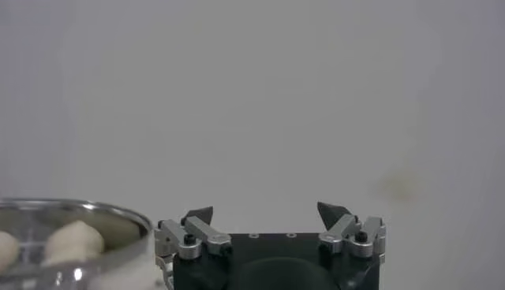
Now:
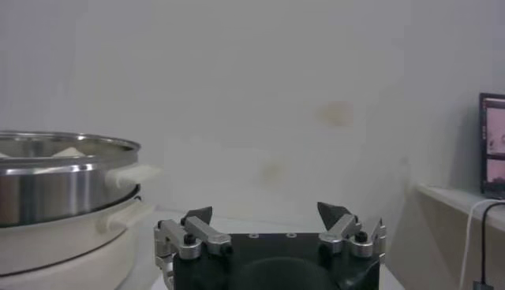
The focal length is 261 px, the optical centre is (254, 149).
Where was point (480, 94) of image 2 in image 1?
out of view
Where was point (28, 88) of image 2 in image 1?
[62, 145]
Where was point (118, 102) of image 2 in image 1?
[144, 162]
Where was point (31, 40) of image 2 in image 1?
[74, 99]
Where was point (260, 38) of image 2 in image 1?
[302, 96]
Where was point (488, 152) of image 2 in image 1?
out of view
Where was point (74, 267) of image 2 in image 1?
out of view
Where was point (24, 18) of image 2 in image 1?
[72, 79]
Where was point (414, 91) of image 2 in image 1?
out of view
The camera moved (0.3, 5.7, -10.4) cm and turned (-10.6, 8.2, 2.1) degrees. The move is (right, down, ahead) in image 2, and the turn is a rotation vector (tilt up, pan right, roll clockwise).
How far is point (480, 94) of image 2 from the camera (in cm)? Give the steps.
Match in image 1: out of view, so can't triangulate
Depth by eye ≈ 65.1 cm
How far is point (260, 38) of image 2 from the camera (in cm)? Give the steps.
Match in image 1: (302, 96)
Lens distortion: small
Without the rotation = (302, 96) rotated by (10.6, -8.2, -2.1) degrees = (263, 43)
Parallax in y = 43 − 38 = 5 px, too small to triangulate
Depth by eye ≈ 67.4 cm
